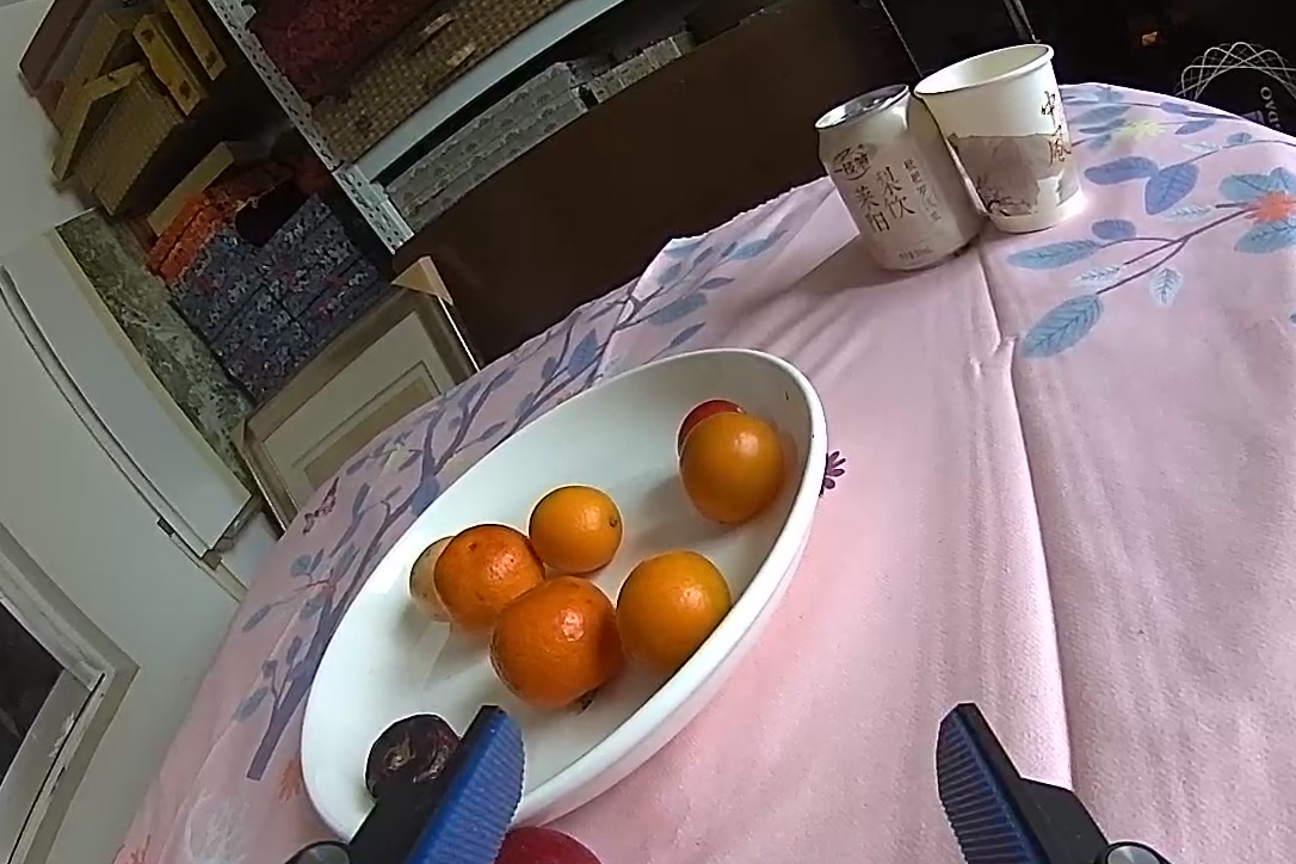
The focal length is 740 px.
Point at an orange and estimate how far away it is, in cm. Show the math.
Location: (559, 643)
Edges: (526, 592), (587, 695)
Size in pixels = sqrt((587 - 526)^2 + (695 - 592)^2) = 120 px
Physical size ≈ 3.8 cm
Distance from the camera = focal length * physical size / size in pixels = 740 * 3.8 / 120 = 23.4 cm
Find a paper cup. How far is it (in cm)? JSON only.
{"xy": [997, 105], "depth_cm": 27.9}
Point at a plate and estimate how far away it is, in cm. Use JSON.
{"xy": [393, 660], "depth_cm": 32.7}
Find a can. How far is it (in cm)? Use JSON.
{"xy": [890, 164], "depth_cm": 32.2}
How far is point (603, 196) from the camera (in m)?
1.08
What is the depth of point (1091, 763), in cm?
14.4
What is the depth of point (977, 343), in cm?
28.4
